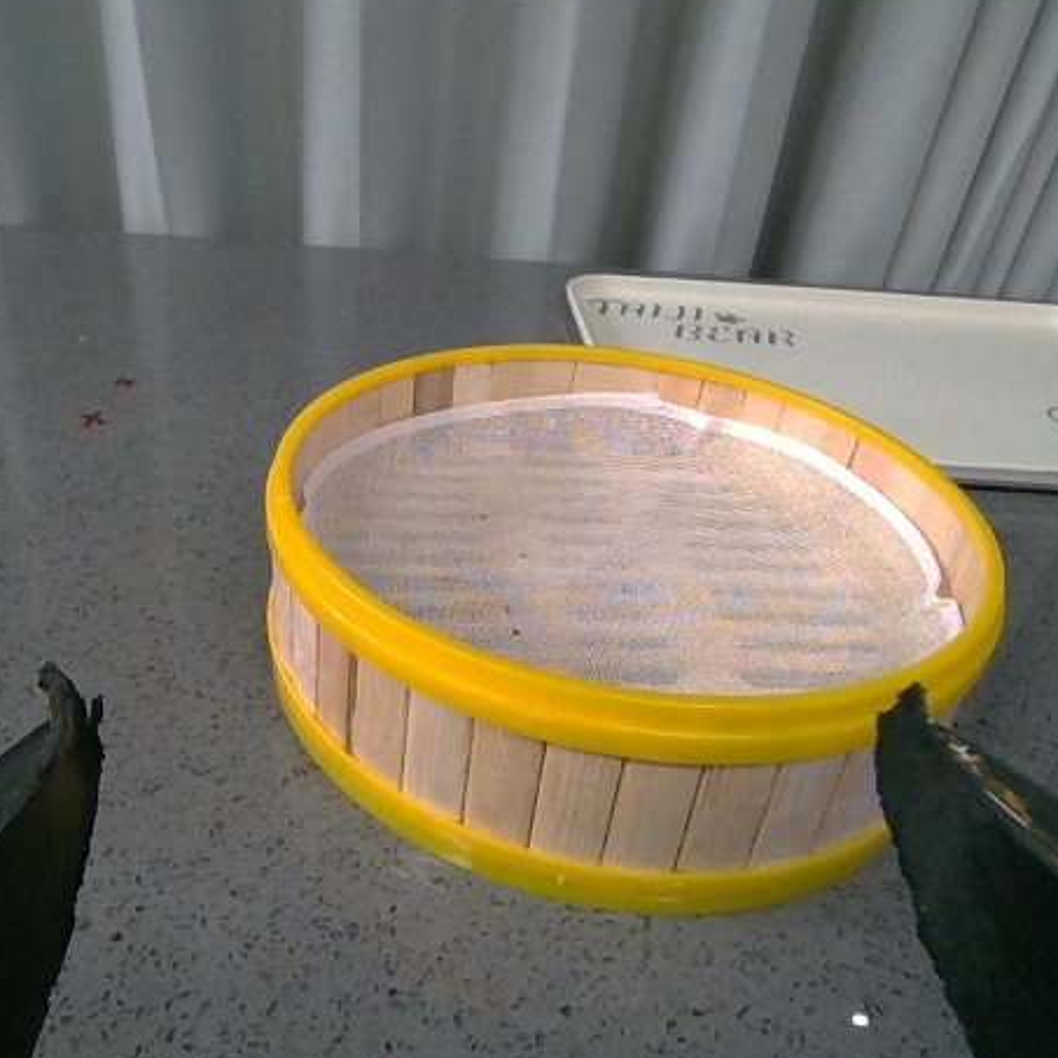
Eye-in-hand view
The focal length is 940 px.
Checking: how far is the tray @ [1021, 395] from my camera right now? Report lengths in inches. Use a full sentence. The z-distance from the camera to the tray @ [1021, 395] is 21.8 inches.
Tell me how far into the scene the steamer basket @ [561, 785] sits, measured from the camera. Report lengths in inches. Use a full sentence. Looking through the camera, the steamer basket @ [561, 785] is about 8.5 inches away.
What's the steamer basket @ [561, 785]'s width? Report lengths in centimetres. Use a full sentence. For the steamer basket @ [561, 785], the width is 17.6 centimetres.
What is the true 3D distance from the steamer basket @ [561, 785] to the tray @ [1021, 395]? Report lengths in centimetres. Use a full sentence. Taking depth into account, the steamer basket @ [561, 785] and the tray @ [1021, 395] are 49.9 centimetres apart.
